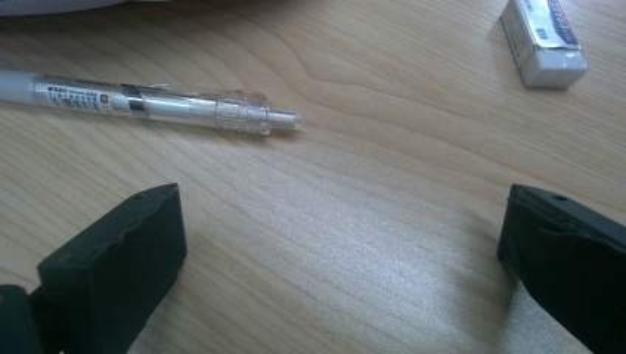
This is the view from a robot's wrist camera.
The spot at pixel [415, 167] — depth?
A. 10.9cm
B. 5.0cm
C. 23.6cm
A

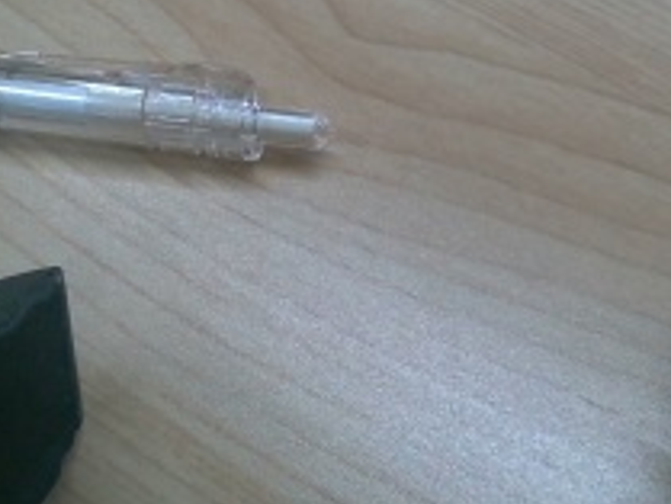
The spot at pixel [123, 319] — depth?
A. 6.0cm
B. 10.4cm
B

